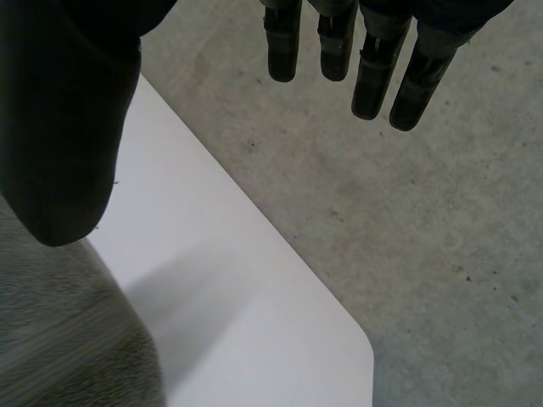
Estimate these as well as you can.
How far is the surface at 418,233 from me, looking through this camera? 580 mm
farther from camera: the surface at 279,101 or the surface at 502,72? the surface at 279,101
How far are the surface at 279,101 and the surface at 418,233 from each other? 342 mm
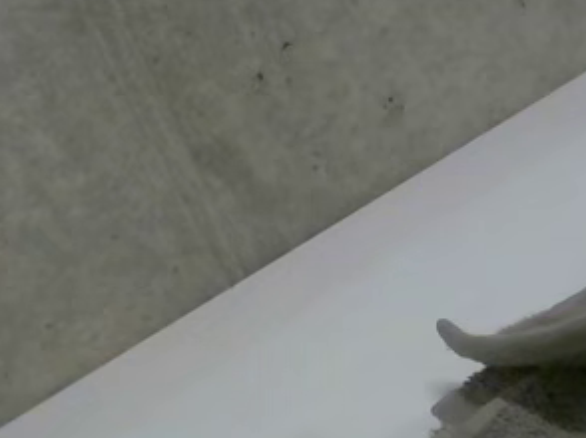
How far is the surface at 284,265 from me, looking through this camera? 685 mm
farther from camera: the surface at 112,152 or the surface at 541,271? the surface at 112,152
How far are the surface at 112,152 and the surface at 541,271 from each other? 369 mm
